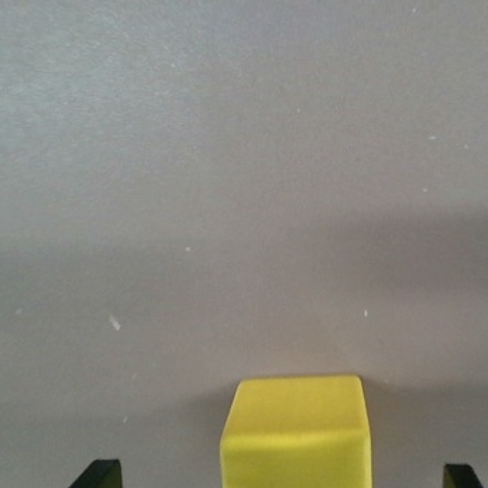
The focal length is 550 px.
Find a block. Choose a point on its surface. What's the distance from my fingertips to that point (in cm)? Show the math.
Where the fingertips would meet: pixel (287, 477), depth ≈ 16.4 cm
Block: pixel (296, 480), depth ≈ 18.1 cm
Ahead = object depth − fingertip depth = 18.1 − 16.4 = 1.7 cm
Right of the fingertips ≈ 0.2 cm
Down from the fingertips ≈ 0.7 cm
Straight-line distance = √(ahead² + right² + down²) = √(1.7² + 0.2² + 0.7²) = 1.8 cm
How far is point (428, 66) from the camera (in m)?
0.195
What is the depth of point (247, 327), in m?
0.220
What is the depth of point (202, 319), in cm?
21.9
